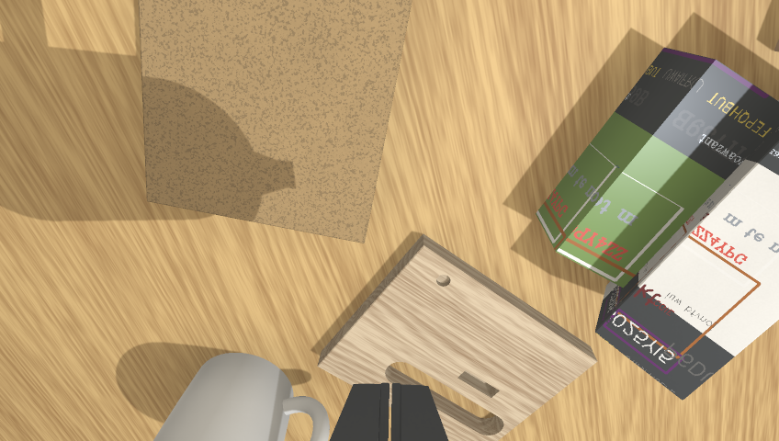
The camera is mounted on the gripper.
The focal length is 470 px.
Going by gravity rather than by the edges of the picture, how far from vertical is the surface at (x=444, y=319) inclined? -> ~90 degrees.
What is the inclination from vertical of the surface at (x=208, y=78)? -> ~90 degrees.
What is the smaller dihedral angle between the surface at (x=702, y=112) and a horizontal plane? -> ~0 degrees.
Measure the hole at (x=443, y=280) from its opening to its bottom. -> ~4 mm.
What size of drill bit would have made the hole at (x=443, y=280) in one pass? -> ~8 mm.
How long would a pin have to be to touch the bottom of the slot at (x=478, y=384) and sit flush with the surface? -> ~10 mm.
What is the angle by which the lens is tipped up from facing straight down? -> ~26 degrees.
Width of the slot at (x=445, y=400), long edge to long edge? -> ~20 mm.
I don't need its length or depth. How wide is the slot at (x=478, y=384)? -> ~8 mm.
